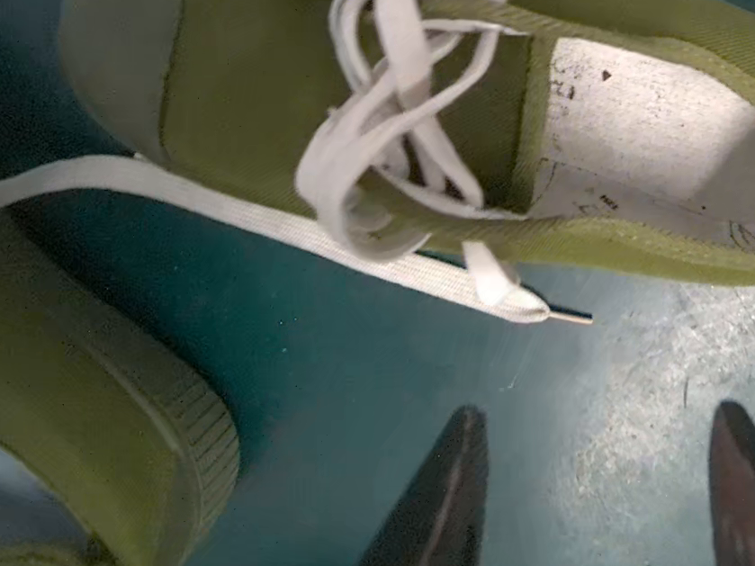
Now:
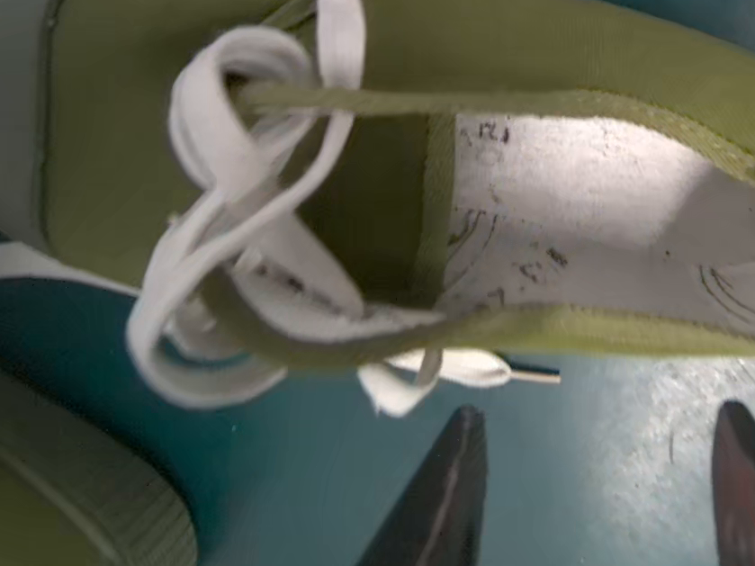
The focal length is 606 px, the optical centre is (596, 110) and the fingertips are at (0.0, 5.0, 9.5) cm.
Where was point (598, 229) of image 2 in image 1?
[646, 181]
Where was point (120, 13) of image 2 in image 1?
out of view
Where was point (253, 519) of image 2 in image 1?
[289, 440]
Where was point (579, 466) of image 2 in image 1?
[601, 405]
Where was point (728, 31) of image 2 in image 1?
out of view
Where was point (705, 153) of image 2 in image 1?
out of view
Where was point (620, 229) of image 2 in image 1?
[664, 182]
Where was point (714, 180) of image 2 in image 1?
[752, 142]
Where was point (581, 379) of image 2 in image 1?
[610, 323]
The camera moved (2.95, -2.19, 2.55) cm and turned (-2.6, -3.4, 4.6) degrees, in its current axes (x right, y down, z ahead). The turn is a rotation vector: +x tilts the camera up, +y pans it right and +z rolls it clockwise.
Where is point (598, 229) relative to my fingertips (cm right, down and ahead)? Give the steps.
Same point in image 1: (646, 181)
Lens distortion: small
With the camera's turn undone = (646, 181) rotated by (2.6, 3.4, -4.6) degrees = (687, 148)
Disparity in x = 687 - 598 = 89 px
Pixels from centre = 687 - 596 = 91 px
Depth = (focal length * move right - pixels from centre * move ahead) / disparity = (606 * 2.95 - 91 * 2.55) / 89 = (1787.7 - 232.05) / 89 = 1555.65 / 89 = 17.5 cm
Right of the camera ~ 0.1 cm
Down from the camera ~ 3.2 cm
From the fingertips = (right, down, depth) - fingertips = (0.1, 3.2, 17.5) - (0.0, 5.0, 9.5) = (0.1, -1.8, 8.0) cm
Between the fingers? no
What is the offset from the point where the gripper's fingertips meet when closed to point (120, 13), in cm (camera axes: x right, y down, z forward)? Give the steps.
Same point in image 1: out of view, so can't triangulate
Depth ~ 14.9 cm
Right of the camera = (x - centre x) * depth / focal length = (120 - 596) * 14.9 / 606 = -11.7 cm
Down from the camera = (y - centre y) * depth / focal length = (13 - 110) * 14.9 / 606 = -2.4 cm
From the fingertips = (right, down, depth) - fingertips = (-11.7, -2.4, 14.9) - (0.0, 5.0, 9.5) = (-11.7, -7.4, 5.4) cm
Between the fingers? no
